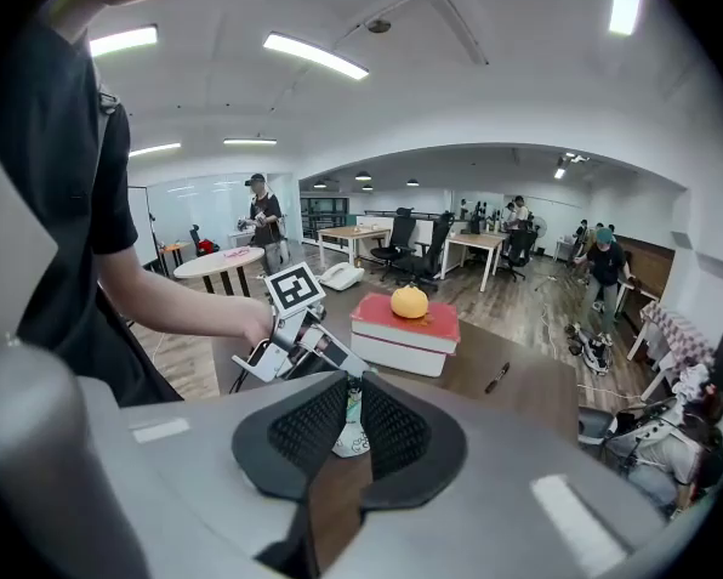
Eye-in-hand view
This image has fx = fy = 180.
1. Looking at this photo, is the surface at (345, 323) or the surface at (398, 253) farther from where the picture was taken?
The surface at (398, 253).
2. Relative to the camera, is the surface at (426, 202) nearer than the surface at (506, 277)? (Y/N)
N.
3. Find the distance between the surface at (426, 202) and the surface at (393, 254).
3.19 metres.
